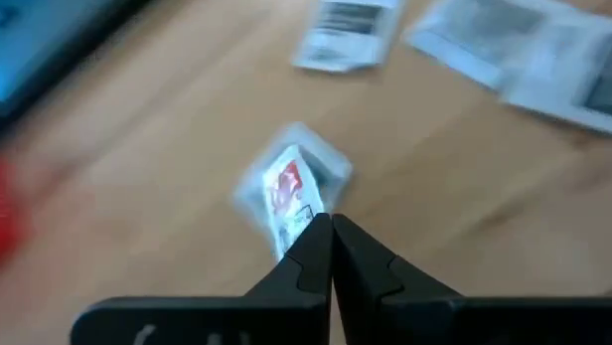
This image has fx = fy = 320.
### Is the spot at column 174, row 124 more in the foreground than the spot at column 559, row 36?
no

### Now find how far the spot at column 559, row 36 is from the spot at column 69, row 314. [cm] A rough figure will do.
32

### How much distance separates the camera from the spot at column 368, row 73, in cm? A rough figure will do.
18

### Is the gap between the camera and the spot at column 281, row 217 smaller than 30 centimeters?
yes

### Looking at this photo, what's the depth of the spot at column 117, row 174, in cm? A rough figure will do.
23

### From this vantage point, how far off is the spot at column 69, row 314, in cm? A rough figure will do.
20

